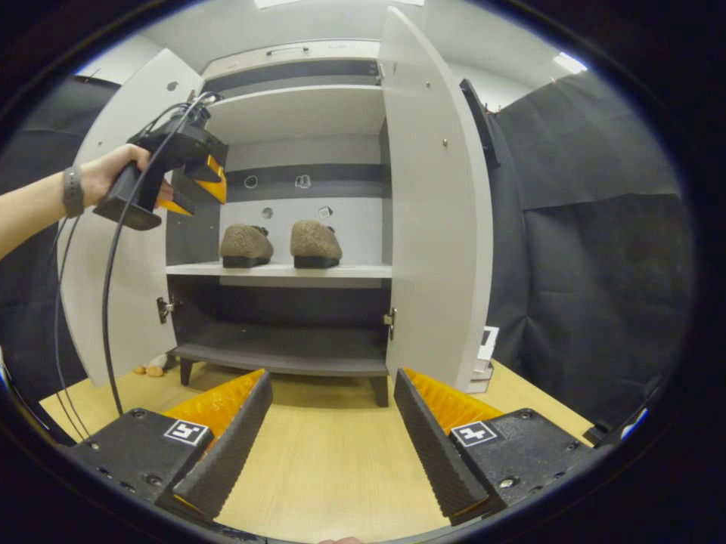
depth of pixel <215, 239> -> 613 millimeters
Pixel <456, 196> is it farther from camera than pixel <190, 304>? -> no
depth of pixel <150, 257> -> 326 millimeters
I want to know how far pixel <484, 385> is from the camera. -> 462 millimeters
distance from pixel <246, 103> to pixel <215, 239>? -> 450 millimeters
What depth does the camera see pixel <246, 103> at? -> 386 millimeters
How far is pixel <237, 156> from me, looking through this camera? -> 610 millimeters
